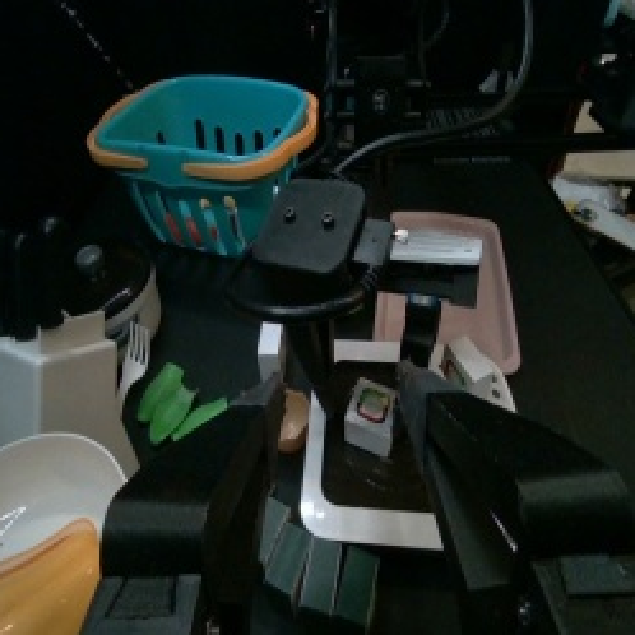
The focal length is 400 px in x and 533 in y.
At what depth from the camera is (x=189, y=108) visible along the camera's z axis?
625mm

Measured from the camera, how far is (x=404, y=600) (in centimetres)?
28.8

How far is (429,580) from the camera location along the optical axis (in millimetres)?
296

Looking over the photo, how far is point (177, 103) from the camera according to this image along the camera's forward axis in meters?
0.619

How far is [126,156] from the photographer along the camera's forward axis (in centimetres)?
47.7

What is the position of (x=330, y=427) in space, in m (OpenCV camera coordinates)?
(0.011, 0.073, 0.354)

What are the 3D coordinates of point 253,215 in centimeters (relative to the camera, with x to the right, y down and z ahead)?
(-7.7, -9.2, 48.2)

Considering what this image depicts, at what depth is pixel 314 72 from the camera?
736 millimetres

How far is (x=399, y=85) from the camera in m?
0.239

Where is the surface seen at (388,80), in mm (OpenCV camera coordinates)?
(43, -106, 238)

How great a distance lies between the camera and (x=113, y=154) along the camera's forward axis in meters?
0.481

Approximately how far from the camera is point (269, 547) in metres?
0.281

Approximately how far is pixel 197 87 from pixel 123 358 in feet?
1.170
